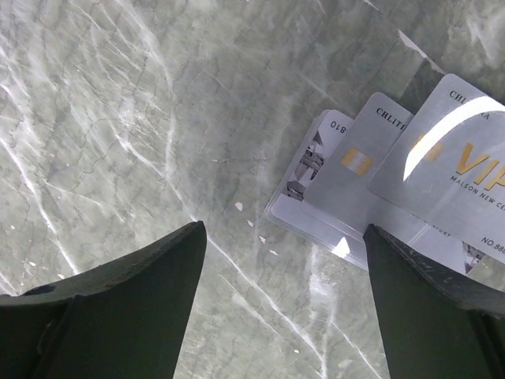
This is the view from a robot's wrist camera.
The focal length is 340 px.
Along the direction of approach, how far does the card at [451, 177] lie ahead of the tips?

0.5 inches along the approach axis.

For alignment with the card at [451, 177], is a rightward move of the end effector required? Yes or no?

Yes.

